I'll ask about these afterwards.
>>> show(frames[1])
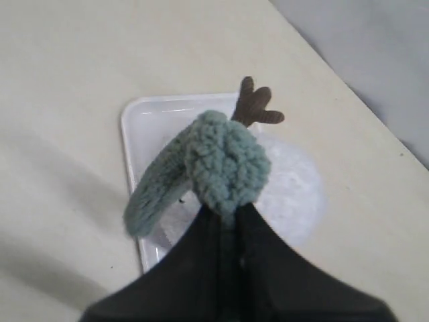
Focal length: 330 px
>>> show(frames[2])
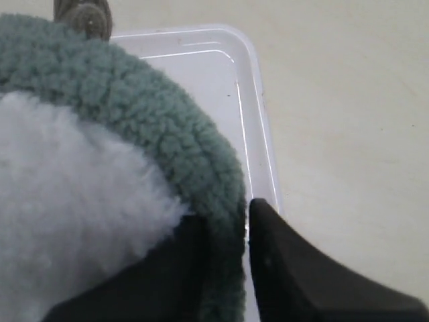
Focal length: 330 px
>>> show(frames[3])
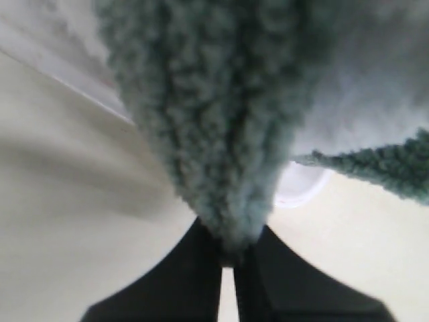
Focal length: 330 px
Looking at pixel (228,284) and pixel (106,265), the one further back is pixel (228,284).
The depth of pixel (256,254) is 0.078 meters.
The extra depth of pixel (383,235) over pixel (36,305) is 0.145 meters.
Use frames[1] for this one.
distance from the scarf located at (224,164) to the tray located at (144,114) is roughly 0.304 meters
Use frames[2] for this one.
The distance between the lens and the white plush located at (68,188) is 0.091 meters.
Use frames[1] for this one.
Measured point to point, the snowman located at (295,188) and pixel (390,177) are 0.451 meters apart.
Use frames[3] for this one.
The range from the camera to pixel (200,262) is 0.075 meters.
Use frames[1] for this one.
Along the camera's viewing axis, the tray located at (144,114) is 0.403 meters out.
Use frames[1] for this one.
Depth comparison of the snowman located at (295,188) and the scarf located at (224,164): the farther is the snowman.
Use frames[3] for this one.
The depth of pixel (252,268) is 0.073 meters.
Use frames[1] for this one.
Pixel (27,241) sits 0.322 meters from the camera.
